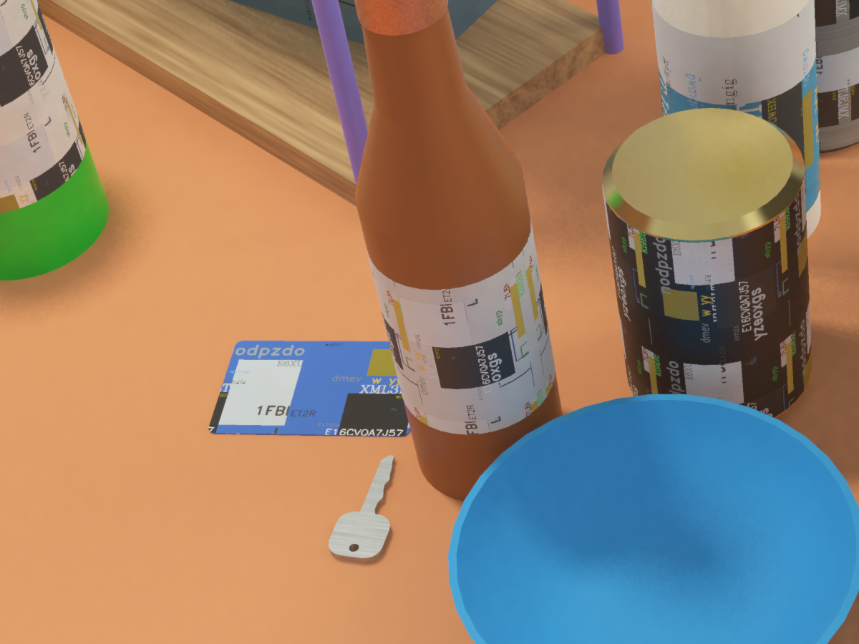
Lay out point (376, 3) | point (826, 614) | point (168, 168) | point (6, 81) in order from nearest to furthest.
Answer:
point (376, 3) → point (826, 614) → point (6, 81) → point (168, 168)

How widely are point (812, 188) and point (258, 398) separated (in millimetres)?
249

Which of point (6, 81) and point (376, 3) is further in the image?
point (6, 81)

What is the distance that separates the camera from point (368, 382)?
2.768 feet

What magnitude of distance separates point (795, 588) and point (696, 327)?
4.03 inches

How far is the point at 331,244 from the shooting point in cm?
91.2

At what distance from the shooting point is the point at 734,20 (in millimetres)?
774

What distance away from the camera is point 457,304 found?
713mm

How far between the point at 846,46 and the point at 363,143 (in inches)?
8.32

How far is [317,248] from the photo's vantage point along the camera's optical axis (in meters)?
0.911

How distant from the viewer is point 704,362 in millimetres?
761

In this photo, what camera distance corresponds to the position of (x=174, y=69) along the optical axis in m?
1.002

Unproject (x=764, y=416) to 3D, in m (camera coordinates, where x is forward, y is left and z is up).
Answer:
(0.743, -0.123, -0.035)

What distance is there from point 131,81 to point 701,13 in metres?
0.359

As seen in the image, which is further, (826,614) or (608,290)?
(608,290)

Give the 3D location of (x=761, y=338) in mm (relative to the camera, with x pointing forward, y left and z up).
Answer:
(756, -124, -6)

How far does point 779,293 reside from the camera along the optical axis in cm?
74.7
